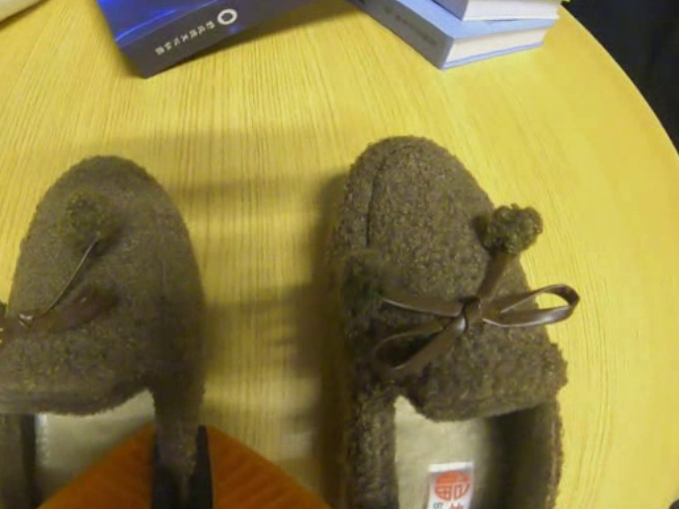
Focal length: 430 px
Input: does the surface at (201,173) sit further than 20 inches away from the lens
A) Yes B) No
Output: B
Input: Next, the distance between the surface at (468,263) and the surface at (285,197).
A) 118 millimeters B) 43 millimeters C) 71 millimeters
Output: A
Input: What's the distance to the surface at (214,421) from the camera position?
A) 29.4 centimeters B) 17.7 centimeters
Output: B
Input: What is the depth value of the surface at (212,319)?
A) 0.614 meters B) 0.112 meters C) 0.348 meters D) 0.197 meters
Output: D
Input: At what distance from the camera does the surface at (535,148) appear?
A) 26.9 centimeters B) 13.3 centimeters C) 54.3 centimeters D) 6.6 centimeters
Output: A
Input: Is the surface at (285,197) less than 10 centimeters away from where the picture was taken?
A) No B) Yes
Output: A
